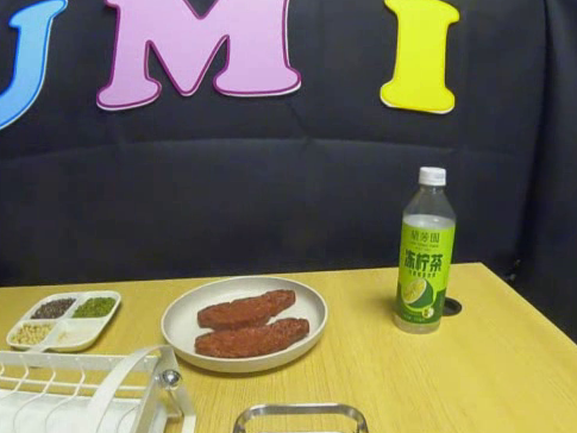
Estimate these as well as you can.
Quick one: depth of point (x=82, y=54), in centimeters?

57cm.

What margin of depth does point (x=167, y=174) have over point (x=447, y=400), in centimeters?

35cm.

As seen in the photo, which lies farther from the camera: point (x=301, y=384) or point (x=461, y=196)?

Point (x=461, y=196).

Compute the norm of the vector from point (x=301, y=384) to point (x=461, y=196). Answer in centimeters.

57cm.

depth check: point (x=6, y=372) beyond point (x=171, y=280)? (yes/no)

No.

